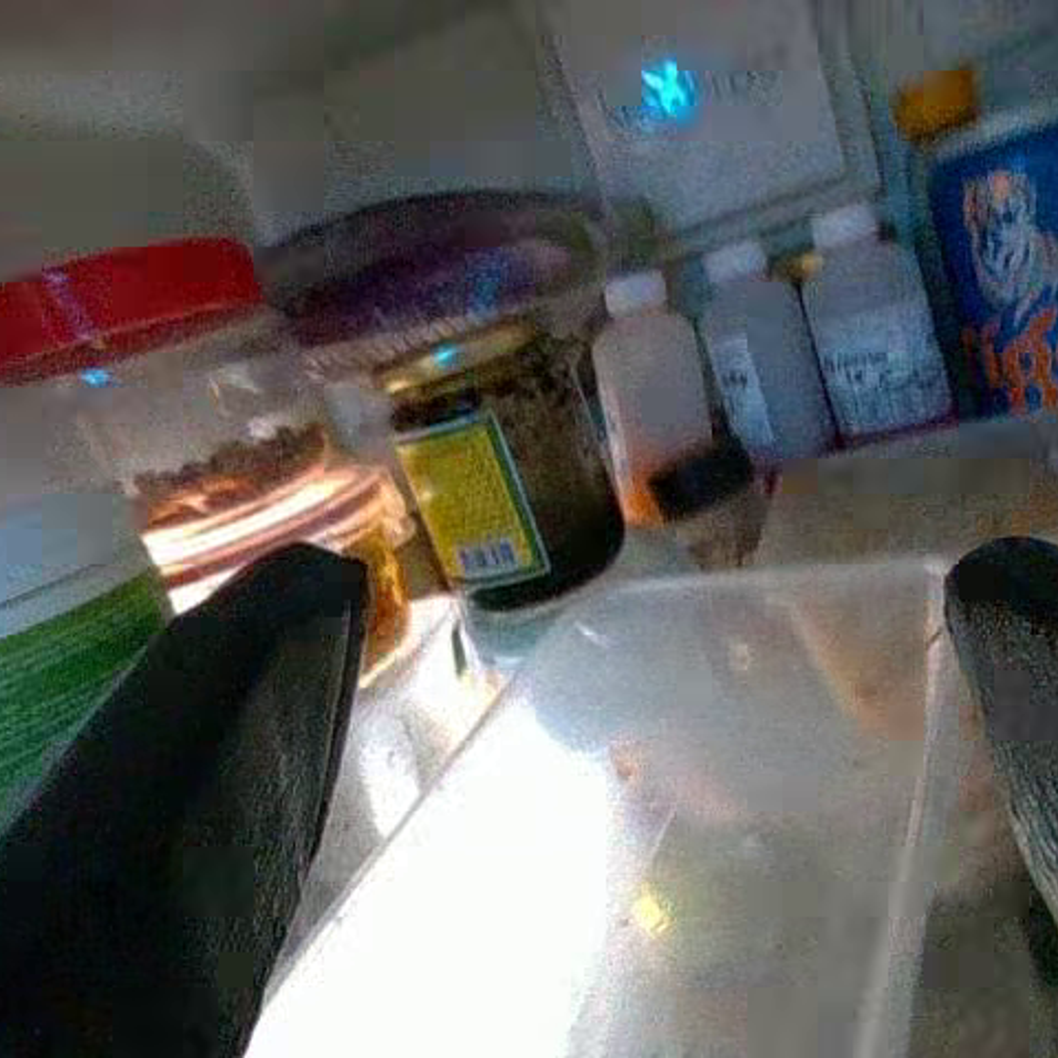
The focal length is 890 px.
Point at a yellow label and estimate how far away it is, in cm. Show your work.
Location: (494, 477)
Edges: (443, 421), (501, 585)
Apparent size = √((501 − 443)² + (585 − 421)²) = 174 px
Actual size ≈ 5.4 cm
Distance from the camera = focal length × actual size / apparent size = 890 × 5.4 / 174 = 27.6 cm
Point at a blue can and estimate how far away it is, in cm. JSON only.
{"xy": [1026, 223], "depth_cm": 29.7}
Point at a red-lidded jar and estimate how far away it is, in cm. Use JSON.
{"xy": [124, 373], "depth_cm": 27.4}
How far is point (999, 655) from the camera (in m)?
0.087
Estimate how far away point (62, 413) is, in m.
0.289
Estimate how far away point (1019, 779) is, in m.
0.087
